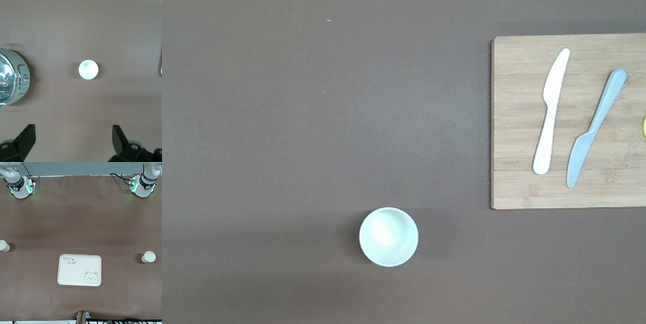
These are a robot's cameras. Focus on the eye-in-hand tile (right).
the cup seen at 388,237 measured width = 79 mm
the cup seen at 388,237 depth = 581 mm
